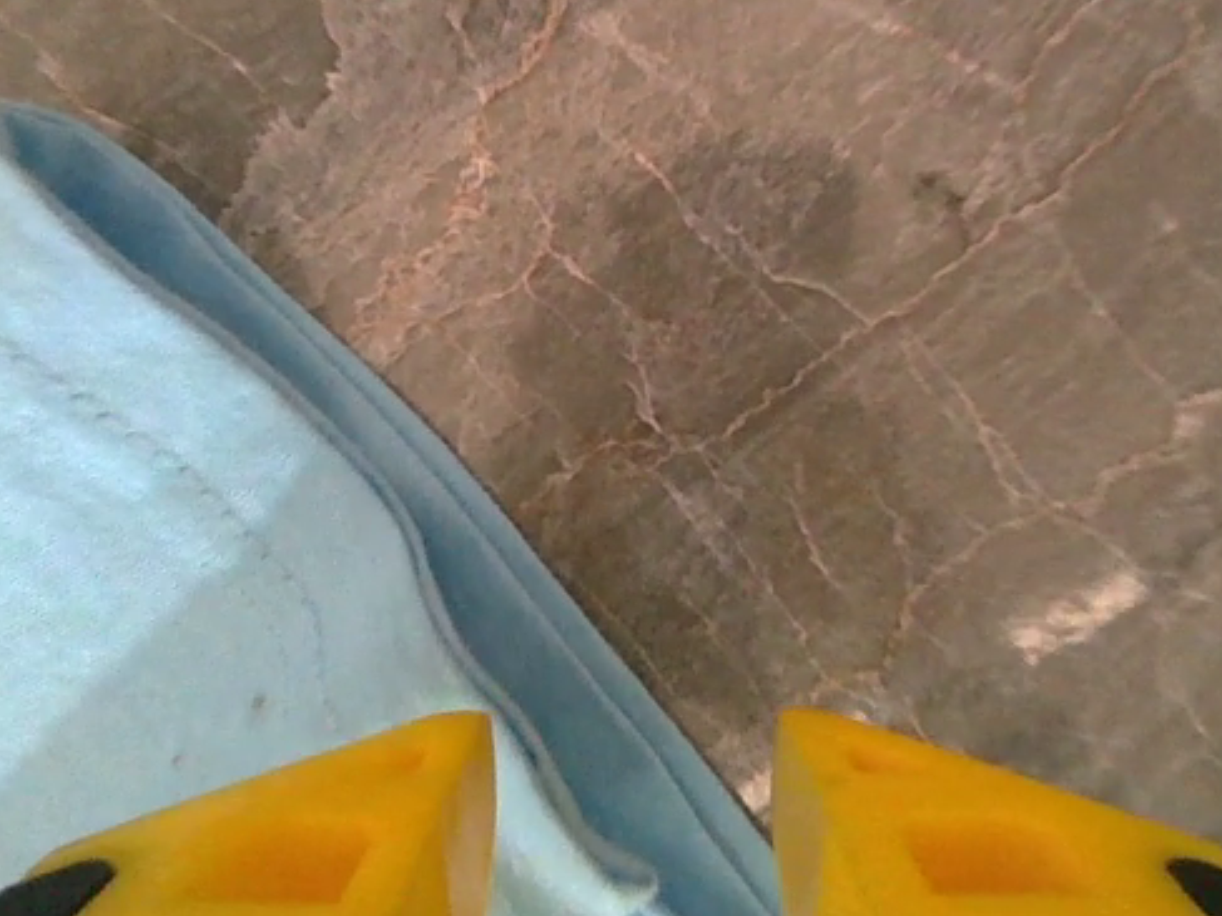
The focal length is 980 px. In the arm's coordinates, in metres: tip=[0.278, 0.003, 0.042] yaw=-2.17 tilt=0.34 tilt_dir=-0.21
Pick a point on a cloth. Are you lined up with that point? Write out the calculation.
Cloth: at (151, 555)
Spot straight below the gripper: (667, 632)
Gap right in the image ≈ -0.065 m
Gap up in the image ≈ 0.010 m
Image right, in the arm's axes = (cos(yaw), sin(yaw)) = (cos(-2.17), sin(-2.17)) = (-0.564, -0.826)
Image up, in the arm's axes = (-sin(yaw), cos(yaw)) = (0.826, -0.564)
Move = gap right * image right + gap up * image up = -0.065 * (-0.564, -0.826) + 0.010 * (0.826, -0.564) = (0.045, 0.048) m
Target = tip + move = (0.278, 0.003) + (0.045, 0.048) = (0.323, 0.051) m
Distance to move = sqrt(0.045^2 + 0.048^2) = 0.066 m
Lined up (within 0.02 m)? 0.066 >= 0.02, so no
